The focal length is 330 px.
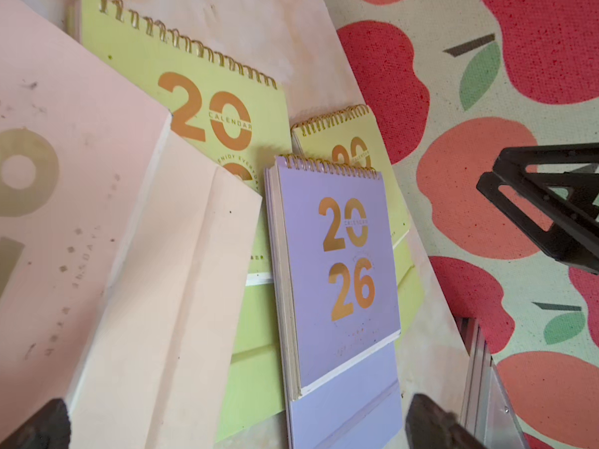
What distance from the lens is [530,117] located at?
428 mm

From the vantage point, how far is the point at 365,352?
0.889 ft

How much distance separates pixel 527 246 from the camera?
0.50 meters

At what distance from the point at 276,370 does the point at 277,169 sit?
119 millimetres

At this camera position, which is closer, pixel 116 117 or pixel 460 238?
pixel 116 117

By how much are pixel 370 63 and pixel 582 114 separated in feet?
0.73

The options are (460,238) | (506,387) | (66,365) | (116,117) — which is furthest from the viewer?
(506,387)

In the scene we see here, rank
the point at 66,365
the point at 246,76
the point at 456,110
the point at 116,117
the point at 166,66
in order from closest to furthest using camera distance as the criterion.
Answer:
the point at 66,365
the point at 116,117
the point at 166,66
the point at 246,76
the point at 456,110

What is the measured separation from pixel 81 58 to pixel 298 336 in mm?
176

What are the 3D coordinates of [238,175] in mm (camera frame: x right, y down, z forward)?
(-39, -29, 205)

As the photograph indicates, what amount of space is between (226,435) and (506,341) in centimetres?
53.5

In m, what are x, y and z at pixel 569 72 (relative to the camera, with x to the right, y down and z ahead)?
(0.263, -0.144, 0.397)

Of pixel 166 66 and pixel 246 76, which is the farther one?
pixel 246 76

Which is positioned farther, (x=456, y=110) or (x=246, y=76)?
(x=456, y=110)

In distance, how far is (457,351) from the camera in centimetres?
48.7

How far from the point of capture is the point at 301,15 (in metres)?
0.33

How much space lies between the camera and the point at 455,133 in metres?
0.47

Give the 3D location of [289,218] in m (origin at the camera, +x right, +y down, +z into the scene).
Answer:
(-0.008, -0.004, 0.211)

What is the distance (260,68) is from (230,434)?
0.790ft

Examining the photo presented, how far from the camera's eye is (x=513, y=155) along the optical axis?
0.22 meters

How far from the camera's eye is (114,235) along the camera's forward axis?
0.397ft

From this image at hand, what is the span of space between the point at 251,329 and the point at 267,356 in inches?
0.80

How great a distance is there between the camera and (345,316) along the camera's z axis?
0.25 metres
